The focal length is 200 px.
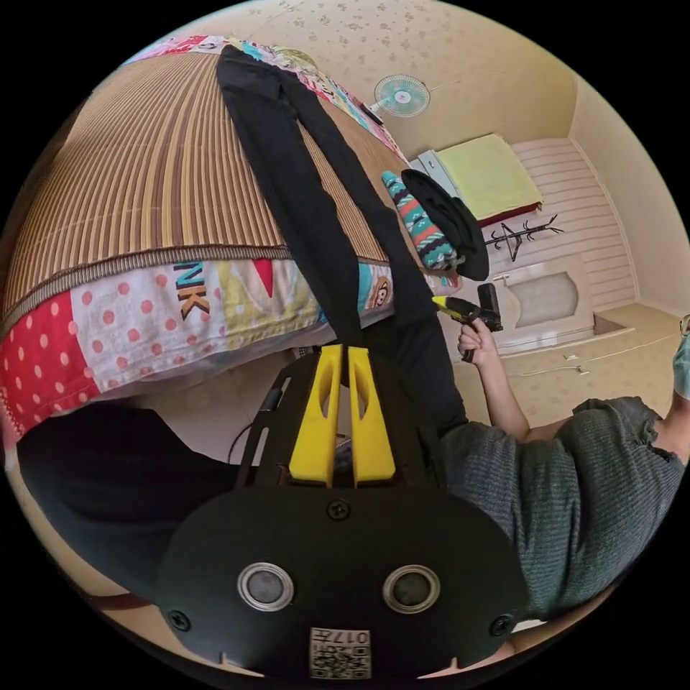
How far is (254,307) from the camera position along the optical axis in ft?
0.597

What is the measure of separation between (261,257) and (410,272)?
1.048 ft

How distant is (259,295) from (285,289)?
0.033 metres

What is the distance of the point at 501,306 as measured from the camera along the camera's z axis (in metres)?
2.177

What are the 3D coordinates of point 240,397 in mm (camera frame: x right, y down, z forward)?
(-438, 184, 752)

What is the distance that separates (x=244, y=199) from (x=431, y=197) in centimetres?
61.7

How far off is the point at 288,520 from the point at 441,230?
0.741m

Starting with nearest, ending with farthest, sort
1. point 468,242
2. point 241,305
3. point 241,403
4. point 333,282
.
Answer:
point 241,305
point 333,282
point 468,242
point 241,403

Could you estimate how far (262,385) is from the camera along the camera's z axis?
829 mm

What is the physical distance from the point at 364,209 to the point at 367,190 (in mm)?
65

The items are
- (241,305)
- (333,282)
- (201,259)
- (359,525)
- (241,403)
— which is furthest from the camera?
(241,403)

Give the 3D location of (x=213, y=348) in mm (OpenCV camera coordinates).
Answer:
(-126, -4, 165)

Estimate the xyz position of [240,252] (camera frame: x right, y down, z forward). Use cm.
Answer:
(-9.8, -9.1, 15.7)

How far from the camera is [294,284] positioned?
215 mm

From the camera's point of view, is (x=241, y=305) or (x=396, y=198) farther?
(x=396, y=198)

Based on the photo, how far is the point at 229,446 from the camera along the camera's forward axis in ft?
2.253

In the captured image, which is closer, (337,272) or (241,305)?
(241,305)

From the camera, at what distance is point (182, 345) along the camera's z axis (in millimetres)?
136

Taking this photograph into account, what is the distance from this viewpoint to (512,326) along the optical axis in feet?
7.149

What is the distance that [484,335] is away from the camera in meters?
0.364

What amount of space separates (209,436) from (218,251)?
0.767m

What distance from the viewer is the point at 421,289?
40.8 cm

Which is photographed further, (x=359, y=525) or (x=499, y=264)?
(x=499, y=264)
